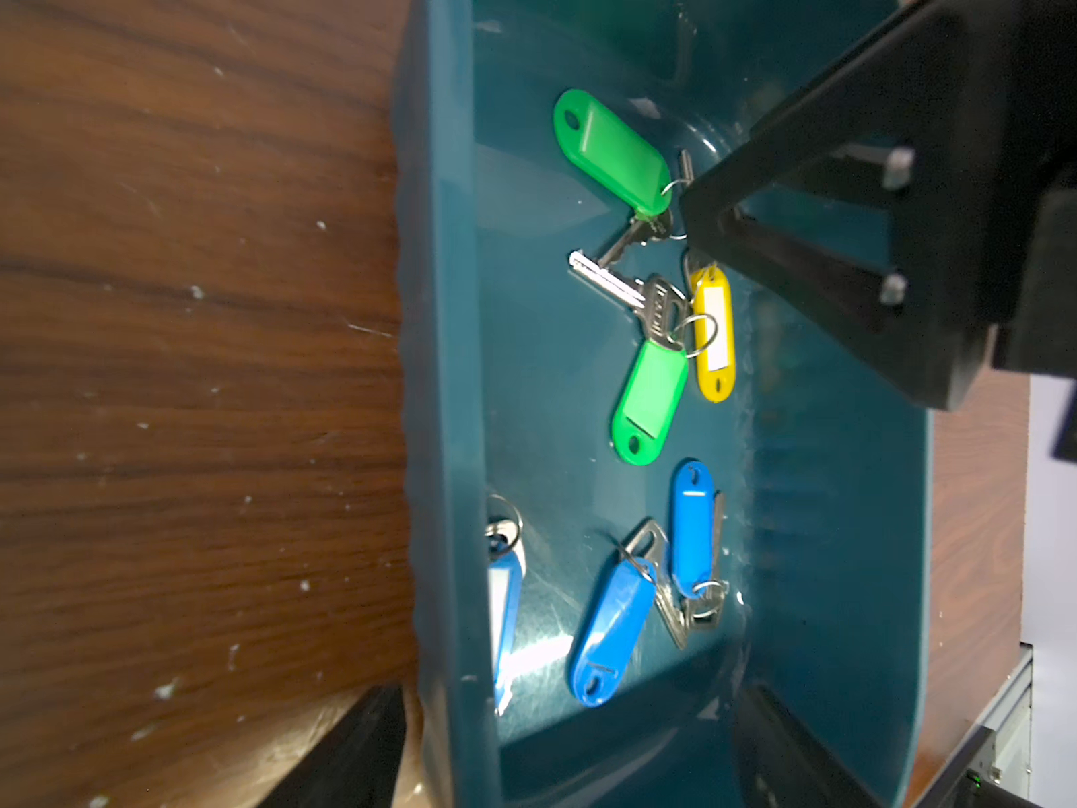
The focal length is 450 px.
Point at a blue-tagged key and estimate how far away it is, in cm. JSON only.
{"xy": [695, 489], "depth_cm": 17.5}
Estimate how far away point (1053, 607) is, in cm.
51.0
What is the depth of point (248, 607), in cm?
9.9
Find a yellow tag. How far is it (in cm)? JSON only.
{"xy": [709, 281], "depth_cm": 17.6}
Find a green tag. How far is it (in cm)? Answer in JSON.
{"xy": [601, 144], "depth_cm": 14.7}
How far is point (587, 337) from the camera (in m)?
0.149
